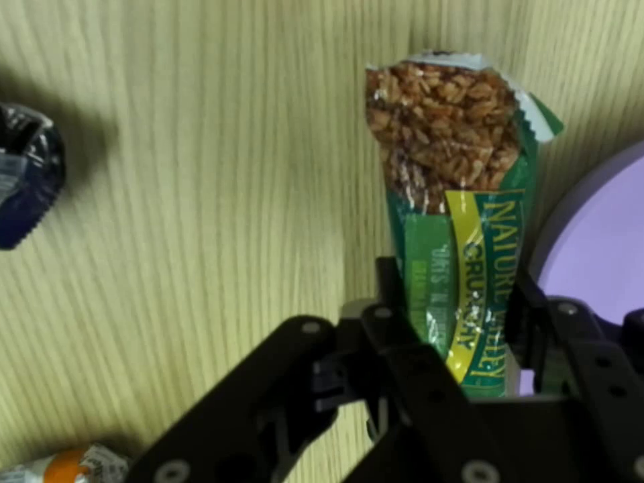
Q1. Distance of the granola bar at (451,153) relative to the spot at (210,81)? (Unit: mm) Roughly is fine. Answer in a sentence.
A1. Going straight from the spot at (210,81) to the granola bar at (451,153) covers 84 mm.

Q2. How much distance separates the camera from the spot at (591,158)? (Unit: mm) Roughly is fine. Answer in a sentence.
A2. Measured from the camera, the spot at (591,158) is 176 mm away.

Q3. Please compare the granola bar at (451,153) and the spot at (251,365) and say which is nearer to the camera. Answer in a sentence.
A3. In the depth comparison of the granola bar at (451,153) and the spot at (251,365), the closer one is the spot at (251,365).

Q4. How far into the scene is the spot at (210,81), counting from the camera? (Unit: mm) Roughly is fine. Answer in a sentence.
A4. The distance from the camera to the spot at (210,81) is 163 mm.

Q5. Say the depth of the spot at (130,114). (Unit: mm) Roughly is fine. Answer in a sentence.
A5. In this image, the depth of the spot at (130,114) is roughly 167 mm.

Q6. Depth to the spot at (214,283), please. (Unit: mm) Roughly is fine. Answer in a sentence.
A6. The camera sees the spot at (214,283) at a depth of 198 mm.

